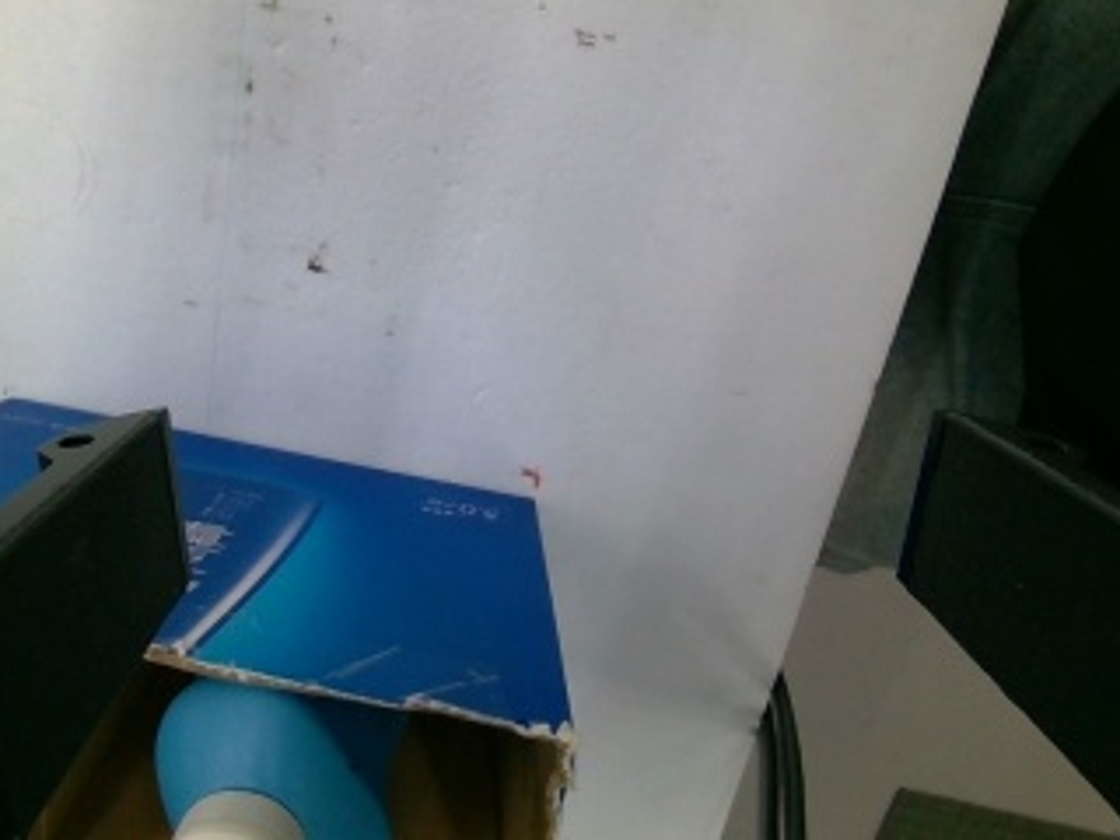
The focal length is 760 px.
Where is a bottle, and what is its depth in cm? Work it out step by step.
Pixel: (271, 757)
Edge pixels: (155, 759), (390, 759)
Apparent size = 390 - 155 = 235 px
True size ≈ 6.5 cm
Depth = focal length × true size / apparent size = 760 × 6.5 / 235 = 21.0 cm
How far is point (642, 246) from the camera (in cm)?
32.7
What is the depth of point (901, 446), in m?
0.433
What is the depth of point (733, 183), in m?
0.320
